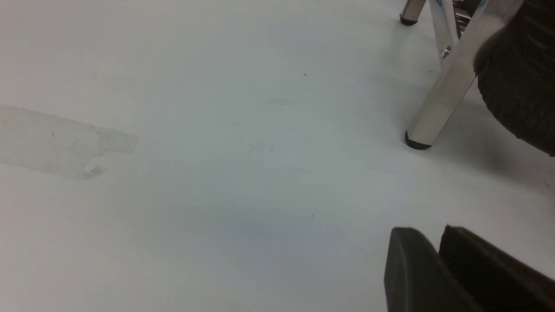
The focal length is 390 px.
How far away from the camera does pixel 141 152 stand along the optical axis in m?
0.27

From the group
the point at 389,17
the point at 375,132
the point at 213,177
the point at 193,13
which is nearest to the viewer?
the point at 213,177

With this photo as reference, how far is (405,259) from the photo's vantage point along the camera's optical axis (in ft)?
0.32

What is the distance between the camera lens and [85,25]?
14.28 inches

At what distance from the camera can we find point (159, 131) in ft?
0.94

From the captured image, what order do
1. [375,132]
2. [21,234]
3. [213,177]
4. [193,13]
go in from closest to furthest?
[21,234] < [213,177] < [375,132] < [193,13]

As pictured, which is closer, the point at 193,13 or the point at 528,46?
the point at 528,46

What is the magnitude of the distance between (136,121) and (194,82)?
0.07m

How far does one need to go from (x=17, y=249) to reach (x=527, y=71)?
310mm

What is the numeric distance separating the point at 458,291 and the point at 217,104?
10.40 inches

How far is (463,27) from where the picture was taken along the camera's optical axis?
0.31 m

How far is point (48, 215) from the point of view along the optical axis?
0.734 feet

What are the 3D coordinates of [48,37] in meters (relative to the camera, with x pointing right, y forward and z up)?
(-0.198, 0.338, 0.106)

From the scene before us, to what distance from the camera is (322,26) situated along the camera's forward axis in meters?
0.47

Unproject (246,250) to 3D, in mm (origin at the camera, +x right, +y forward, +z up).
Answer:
(-20, 233, -53)

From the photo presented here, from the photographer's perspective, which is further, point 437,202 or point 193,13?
point 193,13

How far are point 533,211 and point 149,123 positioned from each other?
0.30 m

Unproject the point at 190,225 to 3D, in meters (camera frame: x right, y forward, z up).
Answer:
(-0.054, 0.238, -0.039)

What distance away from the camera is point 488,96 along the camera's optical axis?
271 mm

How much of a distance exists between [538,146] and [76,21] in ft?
1.29

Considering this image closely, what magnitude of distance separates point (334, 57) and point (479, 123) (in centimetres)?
15.9

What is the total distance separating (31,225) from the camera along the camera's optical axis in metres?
0.22
